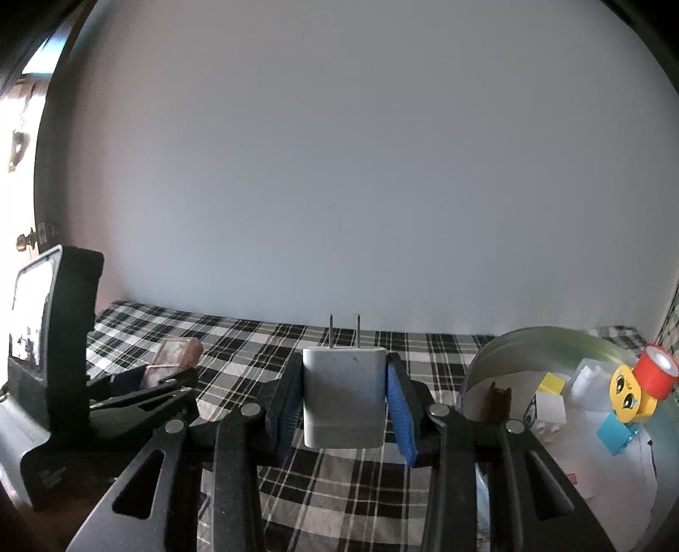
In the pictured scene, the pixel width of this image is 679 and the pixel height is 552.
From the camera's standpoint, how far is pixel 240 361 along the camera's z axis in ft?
0.963

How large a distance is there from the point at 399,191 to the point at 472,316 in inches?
7.80

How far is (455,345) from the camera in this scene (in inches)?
12.66

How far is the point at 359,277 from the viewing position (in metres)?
0.342

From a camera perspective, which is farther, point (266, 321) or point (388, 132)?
point (266, 321)

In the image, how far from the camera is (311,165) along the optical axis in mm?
297

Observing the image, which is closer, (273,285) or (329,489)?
(329,489)

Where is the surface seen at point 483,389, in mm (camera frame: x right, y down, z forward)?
(141, 97, 219)

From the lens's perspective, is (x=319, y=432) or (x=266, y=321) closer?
(x=319, y=432)

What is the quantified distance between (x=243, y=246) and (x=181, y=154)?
194 mm

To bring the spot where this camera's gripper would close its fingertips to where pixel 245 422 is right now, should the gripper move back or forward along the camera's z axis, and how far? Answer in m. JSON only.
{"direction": "back", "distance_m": 0.061}

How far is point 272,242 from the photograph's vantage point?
1.129ft

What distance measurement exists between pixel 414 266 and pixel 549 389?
0.726 feet

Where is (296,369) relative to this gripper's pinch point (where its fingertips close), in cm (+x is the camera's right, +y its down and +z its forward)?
(-2.0, -0.4, -2.3)

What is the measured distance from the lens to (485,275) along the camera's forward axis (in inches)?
12.22

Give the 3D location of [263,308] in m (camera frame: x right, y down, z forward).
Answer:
(-0.120, 0.025, 0.385)

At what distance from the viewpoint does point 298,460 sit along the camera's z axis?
0.566 feet

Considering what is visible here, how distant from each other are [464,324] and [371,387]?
28.2 centimetres

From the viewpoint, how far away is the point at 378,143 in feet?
0.895

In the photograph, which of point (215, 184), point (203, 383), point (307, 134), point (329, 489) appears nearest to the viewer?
point (329, 489)

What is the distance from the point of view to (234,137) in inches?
11.59

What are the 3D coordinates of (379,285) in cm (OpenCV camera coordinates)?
(5.0, -1.0, 34.2)

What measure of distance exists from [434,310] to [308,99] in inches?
12.98

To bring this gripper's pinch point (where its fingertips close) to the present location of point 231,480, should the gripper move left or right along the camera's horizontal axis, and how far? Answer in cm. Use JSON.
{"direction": "left", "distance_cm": 2.7}

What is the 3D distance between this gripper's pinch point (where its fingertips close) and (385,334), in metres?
0.236

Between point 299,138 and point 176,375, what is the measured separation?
296 millimetres

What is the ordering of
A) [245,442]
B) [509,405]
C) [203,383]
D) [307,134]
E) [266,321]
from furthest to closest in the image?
[266,321] > [307,134] > [203,383] > [509,405] > [245,442]
